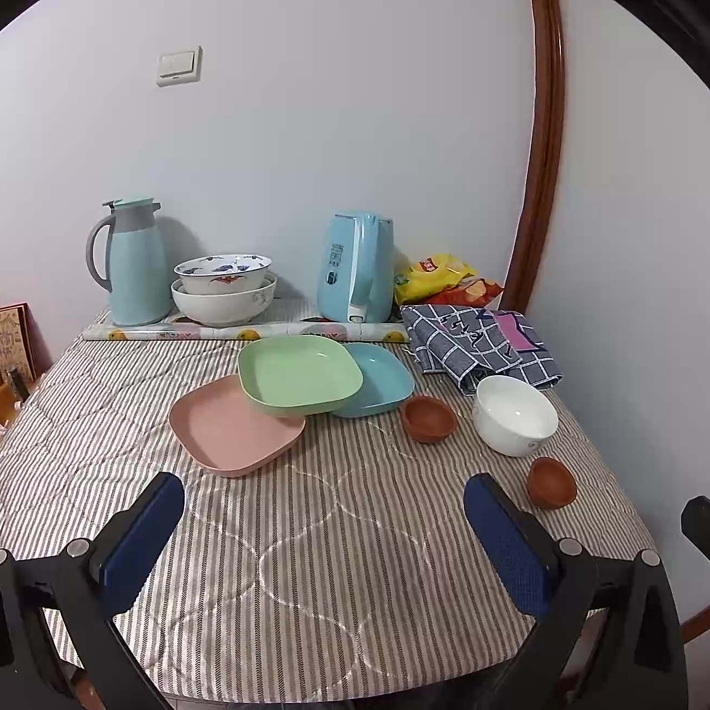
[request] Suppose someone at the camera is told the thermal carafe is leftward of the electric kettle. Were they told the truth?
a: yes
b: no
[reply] a: yes
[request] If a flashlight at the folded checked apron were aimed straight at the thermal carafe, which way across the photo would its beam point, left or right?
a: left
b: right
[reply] a: left
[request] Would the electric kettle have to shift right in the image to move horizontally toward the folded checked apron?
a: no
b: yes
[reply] b: yes
